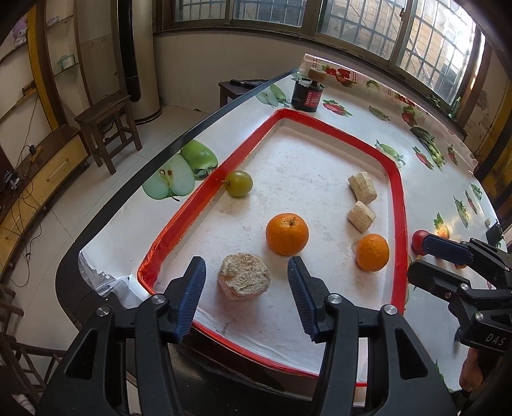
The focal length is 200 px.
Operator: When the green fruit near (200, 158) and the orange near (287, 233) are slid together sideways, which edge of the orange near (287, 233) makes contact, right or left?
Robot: left
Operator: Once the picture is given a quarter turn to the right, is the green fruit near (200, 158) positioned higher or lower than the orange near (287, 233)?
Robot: higher
